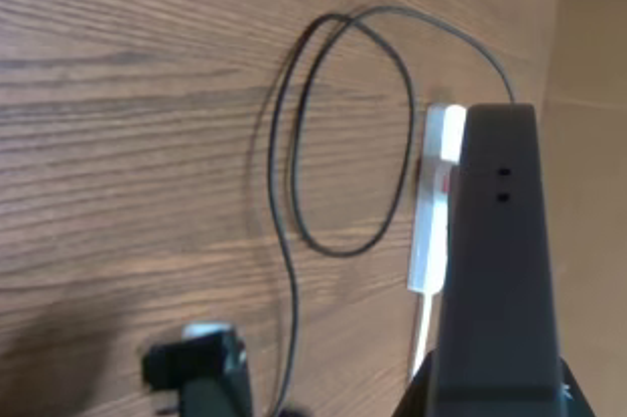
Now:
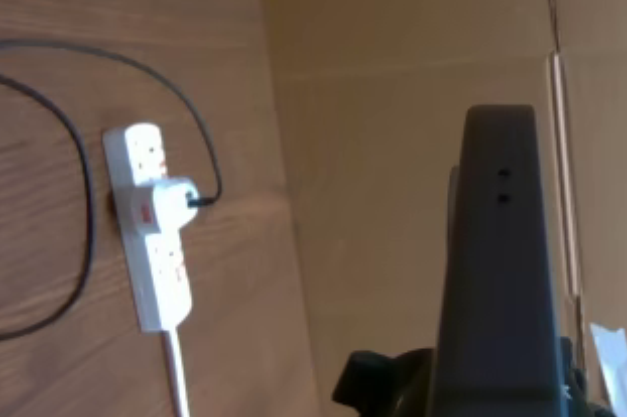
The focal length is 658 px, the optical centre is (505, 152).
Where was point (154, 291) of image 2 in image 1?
[427, 255]
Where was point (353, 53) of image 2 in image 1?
out of view
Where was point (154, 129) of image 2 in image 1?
[465, 114]
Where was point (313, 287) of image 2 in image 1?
hidden
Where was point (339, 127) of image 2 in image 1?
[595, 157]
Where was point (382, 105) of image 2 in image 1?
out of view
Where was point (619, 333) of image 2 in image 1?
out of view
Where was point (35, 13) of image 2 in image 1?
out of view
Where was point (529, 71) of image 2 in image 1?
out of view
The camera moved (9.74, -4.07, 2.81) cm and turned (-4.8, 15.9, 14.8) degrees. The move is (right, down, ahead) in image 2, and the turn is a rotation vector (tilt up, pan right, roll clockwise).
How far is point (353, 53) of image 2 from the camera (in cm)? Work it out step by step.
Match in image 1: out of view, so can't triangulate
Depth by eye ~ 99.7 cm
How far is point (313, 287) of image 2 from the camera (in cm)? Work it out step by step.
Match in image 1: hidden, so can't triangulate
Depth by eye ~ 104.8 cm
